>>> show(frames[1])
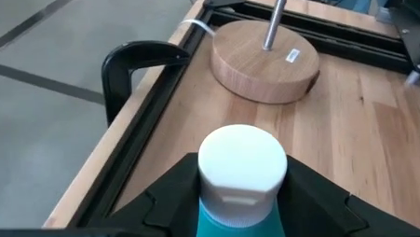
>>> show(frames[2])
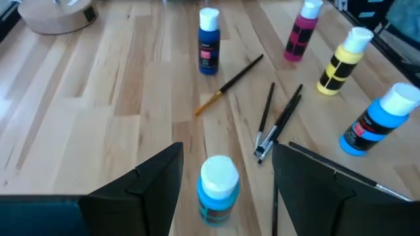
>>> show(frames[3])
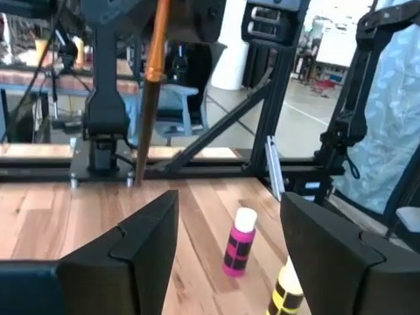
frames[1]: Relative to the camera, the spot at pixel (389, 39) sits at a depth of 19 inches.
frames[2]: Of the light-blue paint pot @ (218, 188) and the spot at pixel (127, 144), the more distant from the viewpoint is the spot at pixel (127, 144).
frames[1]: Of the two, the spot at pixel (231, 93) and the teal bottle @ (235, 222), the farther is the spot at pixel (231, 93).
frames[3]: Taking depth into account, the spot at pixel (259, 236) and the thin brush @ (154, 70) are 17 inches apart.
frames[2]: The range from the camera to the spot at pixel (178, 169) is 4 inches.
